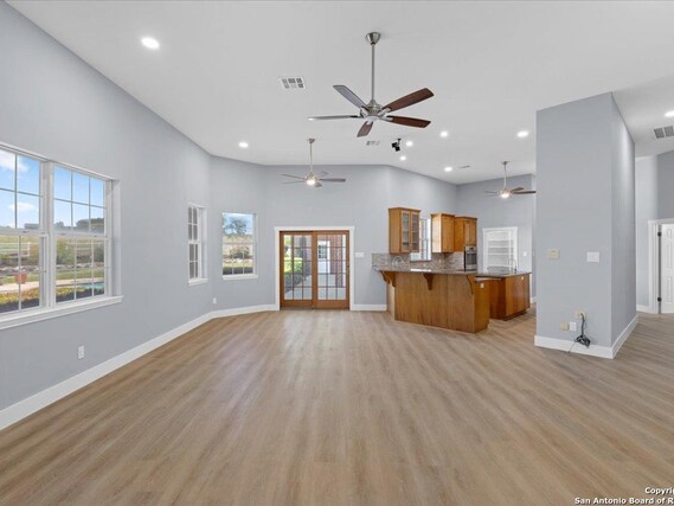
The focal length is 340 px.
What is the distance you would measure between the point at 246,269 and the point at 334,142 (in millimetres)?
3440

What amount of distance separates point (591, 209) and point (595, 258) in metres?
0.65

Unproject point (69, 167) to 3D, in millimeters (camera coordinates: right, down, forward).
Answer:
(-2762, -879, 3489)

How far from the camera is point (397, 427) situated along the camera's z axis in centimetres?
267

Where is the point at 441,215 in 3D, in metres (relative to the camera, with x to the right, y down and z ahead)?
(2.86, -1.04, 9.42)

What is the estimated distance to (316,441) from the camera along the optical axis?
2477mm

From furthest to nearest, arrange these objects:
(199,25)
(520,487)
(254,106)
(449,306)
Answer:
(449,306) > (254,106) > (199,25) > (520,487)

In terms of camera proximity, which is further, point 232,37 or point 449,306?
point 449,306

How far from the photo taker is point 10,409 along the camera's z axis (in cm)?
271

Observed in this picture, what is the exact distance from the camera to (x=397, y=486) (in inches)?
79.0

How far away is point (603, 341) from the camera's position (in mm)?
4390

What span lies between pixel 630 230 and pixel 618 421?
4.43 m

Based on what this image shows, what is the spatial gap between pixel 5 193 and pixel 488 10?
4.35 metres

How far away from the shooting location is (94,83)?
12.2 feet

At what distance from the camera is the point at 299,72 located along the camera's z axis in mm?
3862

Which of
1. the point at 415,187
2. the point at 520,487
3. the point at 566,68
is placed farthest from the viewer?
the point at 415,187

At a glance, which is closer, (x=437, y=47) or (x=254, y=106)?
(x=437, y=47)

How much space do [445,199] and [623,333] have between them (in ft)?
19.2

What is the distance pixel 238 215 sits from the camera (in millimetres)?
7633

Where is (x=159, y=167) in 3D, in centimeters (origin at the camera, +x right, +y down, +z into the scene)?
(-266, -128, 509)

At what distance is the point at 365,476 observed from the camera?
2.09 meters

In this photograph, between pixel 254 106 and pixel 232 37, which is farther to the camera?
pixel 254 106

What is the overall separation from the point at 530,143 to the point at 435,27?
177 inches
